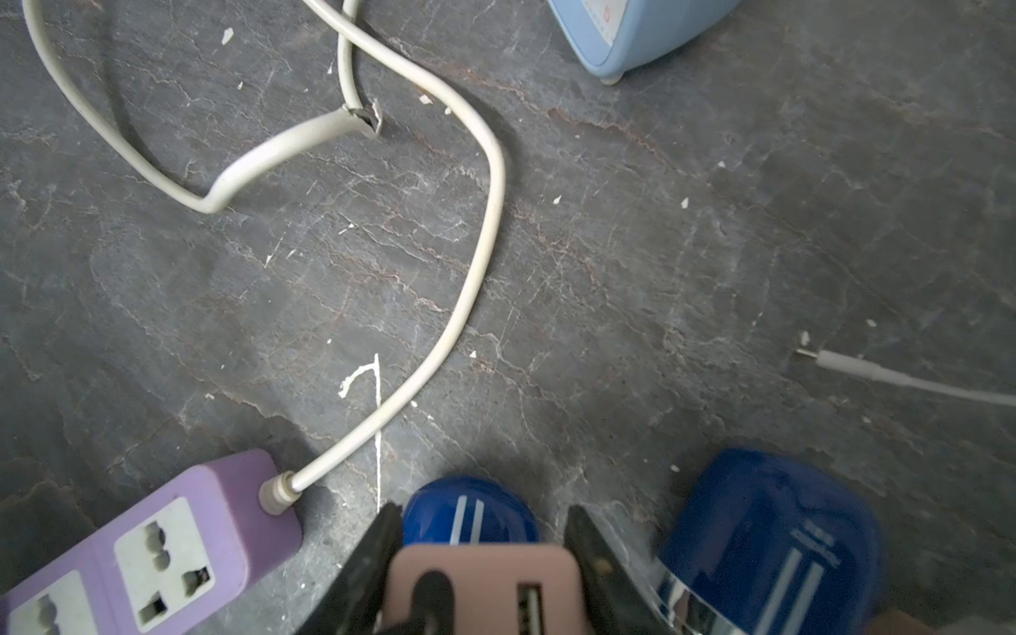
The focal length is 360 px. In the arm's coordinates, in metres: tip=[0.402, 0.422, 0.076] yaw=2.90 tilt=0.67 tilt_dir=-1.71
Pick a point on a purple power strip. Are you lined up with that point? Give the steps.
Purple power strip: at (248, 541)
Going straight down, the gripper lands at: (503, 473)
Error right in the picture ≈ -0.094 m
Error up in the picture ≈ -0.020 m
Picture right, in the arm's axes = (cos(yaw), sin(yaw)) = (cos(2.90), sin(2.90)) = (-0.971, 0.239)
Picture up, in the arm's axes = (-sin(yaw), cos(yaw)) = (-0.239, -0.971)
Move = error right * picture right + error up * picture up = -0.094 * (-0.971, 0.239) + (-0.020) * (-0.239, -0.971) = (0.096, -0.003) m
New position = tip + move = (0.402, 0.422) + (0.096, -0.003) = (0.498, 0.419) m
Distance to move = sqrt(0.096^2 + (-0.003)^2) = 0.096 m
Lined up (within 0.02 m)? 0.096 >= 0.02, so no
